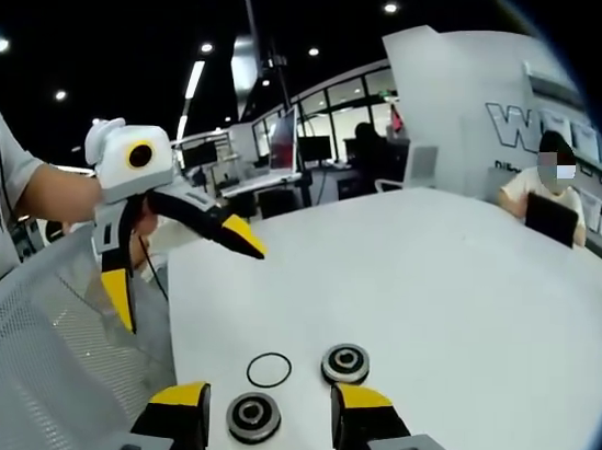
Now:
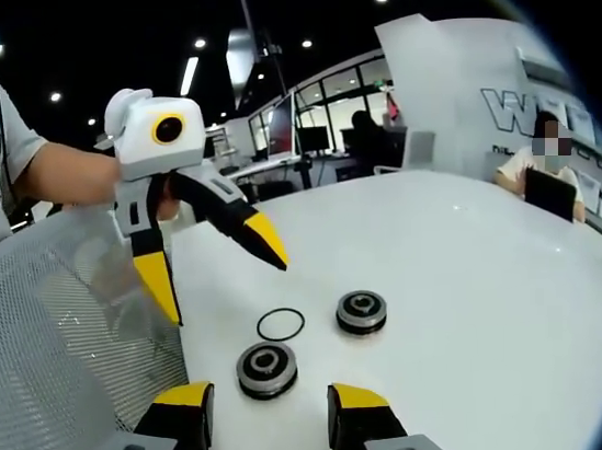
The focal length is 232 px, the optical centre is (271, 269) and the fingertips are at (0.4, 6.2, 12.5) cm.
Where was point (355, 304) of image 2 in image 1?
[340, 360]
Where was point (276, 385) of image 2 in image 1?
[262, 433]
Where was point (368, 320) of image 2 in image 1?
[351, 376]
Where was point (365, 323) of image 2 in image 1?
[348, 379]
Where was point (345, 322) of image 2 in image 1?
[329, 377]
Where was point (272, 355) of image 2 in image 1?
[258, 407]
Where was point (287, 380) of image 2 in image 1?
[271, 429]
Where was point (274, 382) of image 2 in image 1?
[260, 431]
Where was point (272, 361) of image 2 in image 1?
[258, 413]
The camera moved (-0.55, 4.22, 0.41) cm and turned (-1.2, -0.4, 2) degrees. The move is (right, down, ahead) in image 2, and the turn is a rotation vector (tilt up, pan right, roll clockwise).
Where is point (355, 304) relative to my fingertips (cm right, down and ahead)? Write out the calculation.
Match in image 1: (340, 360)
Lens distortion: too large to triangulate
Depth by eye ≈ 18.0 cm
Right of the camera ≈ 6.9 cm
Down from the camera ≈ 2.9 cm
Offset = (right, down, depth) − fingertips = (6.9, 2.9, 18.0) − (0.4, 6.2, 12.5) = (6.5, -3.3, 5.5) cm
Between the fingers? no
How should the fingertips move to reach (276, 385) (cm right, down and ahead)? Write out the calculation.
Match in image 1: (262, 433)
Lens distortion: too large to triangulate
Depth by eye ≈ 13.3 cm
Right of the camera ≈ 0.4 cm
Down from the camera ≈ 7.3 cm
Offset = (right, down, depth) − fingertips = (0.4, 7.3, 13.3) − (0.4, 6.2, 12.5) = (0.0, 1.1, 0.8) cm
Between the fingers? maybe
